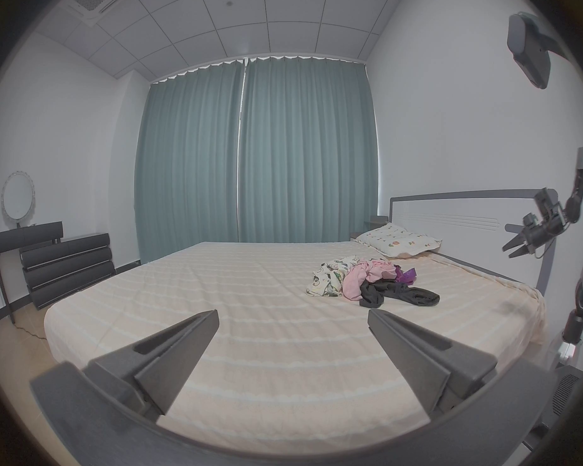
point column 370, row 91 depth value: 1.62 meters
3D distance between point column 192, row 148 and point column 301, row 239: 1.78 meters
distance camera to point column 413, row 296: 0.47 meters
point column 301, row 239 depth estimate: 1.92 meters
